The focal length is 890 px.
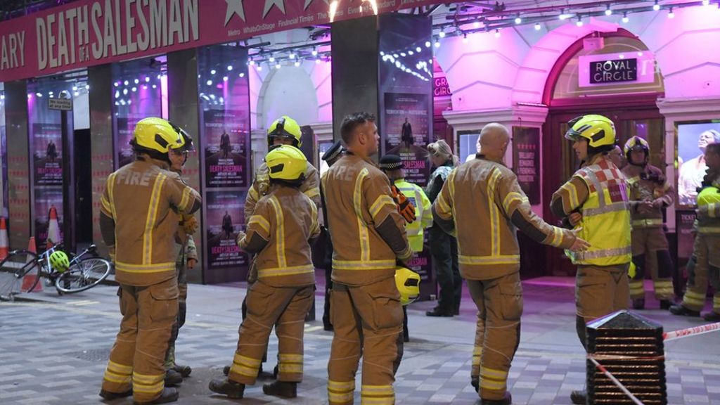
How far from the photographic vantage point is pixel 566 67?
13.6 meters

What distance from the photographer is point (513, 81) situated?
13.3m

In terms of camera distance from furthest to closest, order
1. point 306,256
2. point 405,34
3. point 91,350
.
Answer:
1. point 405,34
2. point 91,350
3. point 306,256

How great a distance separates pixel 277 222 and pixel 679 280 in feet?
21.7

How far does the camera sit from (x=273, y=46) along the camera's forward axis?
15.4 m

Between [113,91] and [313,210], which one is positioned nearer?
[313,210]

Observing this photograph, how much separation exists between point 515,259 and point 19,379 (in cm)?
443

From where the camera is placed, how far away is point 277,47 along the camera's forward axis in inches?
616

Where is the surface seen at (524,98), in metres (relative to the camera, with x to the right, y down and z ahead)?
(2.50, -1.57, 13.51)

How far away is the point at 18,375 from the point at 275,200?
10.00 feet

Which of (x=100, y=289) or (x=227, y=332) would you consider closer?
(x=227, y=332)

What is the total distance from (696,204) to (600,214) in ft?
16.4

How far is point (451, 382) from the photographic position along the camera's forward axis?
7.25 meters

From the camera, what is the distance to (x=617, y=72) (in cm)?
1299

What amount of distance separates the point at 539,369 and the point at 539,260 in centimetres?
635

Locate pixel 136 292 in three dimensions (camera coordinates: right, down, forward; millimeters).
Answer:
(-1701, 681, 6766)

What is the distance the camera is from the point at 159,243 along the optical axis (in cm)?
668

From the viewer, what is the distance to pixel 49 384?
7445 millimetres

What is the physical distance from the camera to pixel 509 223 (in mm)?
6332

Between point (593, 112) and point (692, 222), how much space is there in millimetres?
2725

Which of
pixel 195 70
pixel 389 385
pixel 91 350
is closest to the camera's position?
pixel 389 385

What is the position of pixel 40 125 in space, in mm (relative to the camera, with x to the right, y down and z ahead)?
(-6844, -1649, 19078)

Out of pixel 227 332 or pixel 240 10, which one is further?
pixel 240 10
